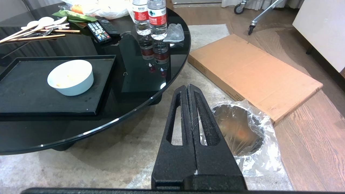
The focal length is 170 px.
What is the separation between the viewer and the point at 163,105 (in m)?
1.02

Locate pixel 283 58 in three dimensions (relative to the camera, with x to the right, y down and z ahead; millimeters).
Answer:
(888, -311, 1365)

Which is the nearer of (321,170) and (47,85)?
(47,85)

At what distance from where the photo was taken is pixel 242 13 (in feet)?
6.19

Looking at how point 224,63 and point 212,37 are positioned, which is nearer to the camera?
point 224,63

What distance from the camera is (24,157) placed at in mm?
828

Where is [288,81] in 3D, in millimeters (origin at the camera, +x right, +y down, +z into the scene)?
(730, -100, 1075)

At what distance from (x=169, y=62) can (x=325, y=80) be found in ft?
3.83

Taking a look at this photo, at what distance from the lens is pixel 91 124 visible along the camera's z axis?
0.43 meters

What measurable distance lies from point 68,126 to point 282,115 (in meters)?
0.98

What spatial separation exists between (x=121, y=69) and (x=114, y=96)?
11.8 cm

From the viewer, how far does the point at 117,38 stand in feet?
2.31

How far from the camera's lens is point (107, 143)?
858 millimetres

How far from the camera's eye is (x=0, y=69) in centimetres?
58.6

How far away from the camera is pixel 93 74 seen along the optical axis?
54.6cm

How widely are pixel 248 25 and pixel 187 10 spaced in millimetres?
692

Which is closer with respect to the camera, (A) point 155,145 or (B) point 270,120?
(B) point 270,120
